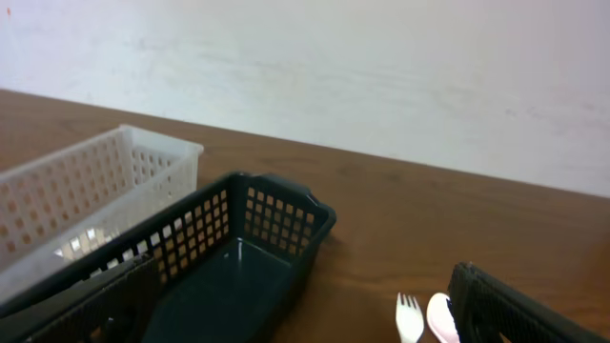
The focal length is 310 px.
Is the gripper going to be short of the fork at pixel (410, 318) even after moving 300 mm in the direction it points? True or false?
false
Is the gripper going to be short of the black basket at pixel (232, 241) even after moving 400 mm in the direction it points? True or false?
false
Where is the fork at pixel (410, 318) left-right relative to the gripper fingers, and how far (mm)?
It's 103 mm right.
